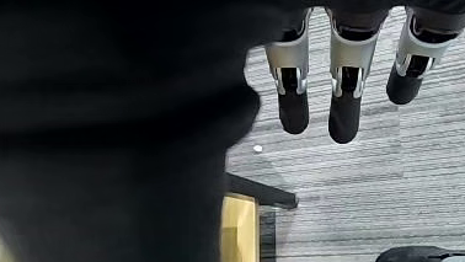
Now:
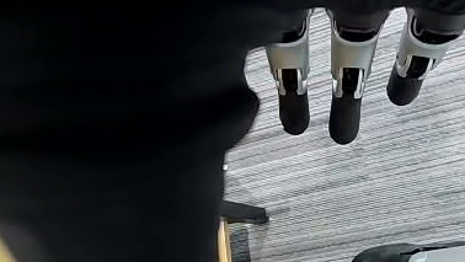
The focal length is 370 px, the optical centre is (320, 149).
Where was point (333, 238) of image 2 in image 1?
[361, 232]
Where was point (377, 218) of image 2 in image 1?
[407, 217]
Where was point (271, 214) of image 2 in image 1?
[300, 201]
